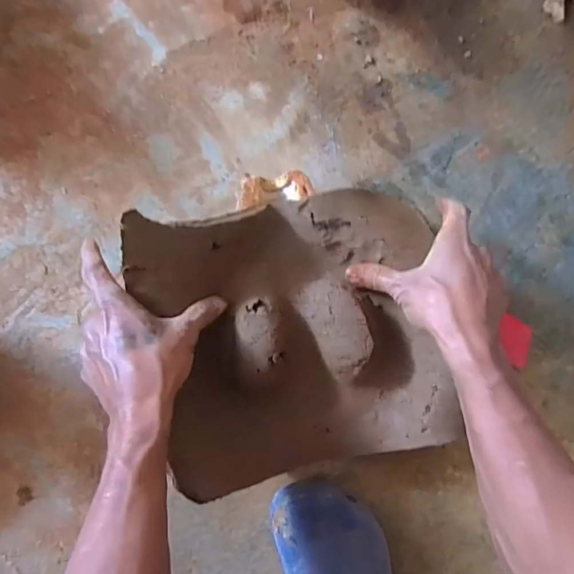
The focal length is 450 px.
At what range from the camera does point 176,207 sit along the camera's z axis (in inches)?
18.92

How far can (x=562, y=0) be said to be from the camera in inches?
20.68

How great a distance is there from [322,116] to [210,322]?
250mm

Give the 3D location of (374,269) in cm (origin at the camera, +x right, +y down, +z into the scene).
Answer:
(8.3, -1.3, 43.1)

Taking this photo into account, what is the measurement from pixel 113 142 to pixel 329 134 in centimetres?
21.9

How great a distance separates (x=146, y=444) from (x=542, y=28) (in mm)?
586

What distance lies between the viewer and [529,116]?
1.711ft

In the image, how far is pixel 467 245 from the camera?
1.288ft

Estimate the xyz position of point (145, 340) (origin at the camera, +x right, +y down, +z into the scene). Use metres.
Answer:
(-0.109, 0.044, 0.352)

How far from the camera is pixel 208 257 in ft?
1.34

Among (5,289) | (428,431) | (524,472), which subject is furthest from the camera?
(5,289)

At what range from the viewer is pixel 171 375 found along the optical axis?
344 mm

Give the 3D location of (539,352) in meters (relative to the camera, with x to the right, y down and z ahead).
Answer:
(0.285, 0.077, 0.499)

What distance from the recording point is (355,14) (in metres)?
0.51

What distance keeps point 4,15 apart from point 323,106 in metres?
0.32

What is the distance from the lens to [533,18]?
53.1 centimetres

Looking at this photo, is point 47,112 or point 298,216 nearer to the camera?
point 298,216

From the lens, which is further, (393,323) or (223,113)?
(223,113)

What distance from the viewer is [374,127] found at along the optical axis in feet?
1.66

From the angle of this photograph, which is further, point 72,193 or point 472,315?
point 72,193

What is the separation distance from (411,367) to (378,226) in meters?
0.14

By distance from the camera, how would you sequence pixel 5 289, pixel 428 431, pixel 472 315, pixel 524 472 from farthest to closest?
pixel 5 289, pixel 428 431, pixel 472 315, pixel 524 472

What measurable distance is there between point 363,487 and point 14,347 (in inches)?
15.27
